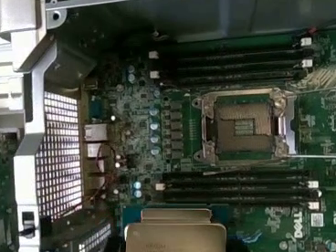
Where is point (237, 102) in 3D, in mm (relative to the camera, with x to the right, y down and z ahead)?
(71, -23, 374)

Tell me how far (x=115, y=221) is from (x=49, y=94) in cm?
16.4

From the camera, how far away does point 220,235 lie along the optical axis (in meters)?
0.134

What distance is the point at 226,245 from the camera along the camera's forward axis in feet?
0.443

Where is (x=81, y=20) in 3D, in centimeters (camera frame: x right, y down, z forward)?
(-6.6, -8.0, 27.5)

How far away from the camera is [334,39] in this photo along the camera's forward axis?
365 millimetres

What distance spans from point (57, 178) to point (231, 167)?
17.4 cm

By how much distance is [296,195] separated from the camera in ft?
1.173

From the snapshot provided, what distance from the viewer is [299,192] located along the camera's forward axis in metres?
0.356

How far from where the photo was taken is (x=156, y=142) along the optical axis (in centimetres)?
37.7

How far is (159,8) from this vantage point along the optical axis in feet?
0.915

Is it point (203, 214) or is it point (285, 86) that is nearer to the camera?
point (203, 214)

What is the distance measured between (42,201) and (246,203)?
0.207 meters

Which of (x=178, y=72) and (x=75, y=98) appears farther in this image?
(x=178, y=72)

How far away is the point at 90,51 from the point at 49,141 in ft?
0.305

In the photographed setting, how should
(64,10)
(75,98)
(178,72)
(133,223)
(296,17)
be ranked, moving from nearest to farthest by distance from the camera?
1. (133,223)
2. (64,10)
3. (296,17)
4. (75,98)
5. (178,72)

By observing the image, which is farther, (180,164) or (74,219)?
(180,164)

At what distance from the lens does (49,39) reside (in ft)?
0.855

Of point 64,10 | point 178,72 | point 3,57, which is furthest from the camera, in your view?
point 3,57

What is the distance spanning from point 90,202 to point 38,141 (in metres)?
0.133

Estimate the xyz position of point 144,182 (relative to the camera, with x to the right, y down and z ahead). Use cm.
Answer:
(-2.5, 6.2, 38.4)

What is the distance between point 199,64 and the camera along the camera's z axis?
0.380m

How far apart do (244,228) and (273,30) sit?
0.200 meters
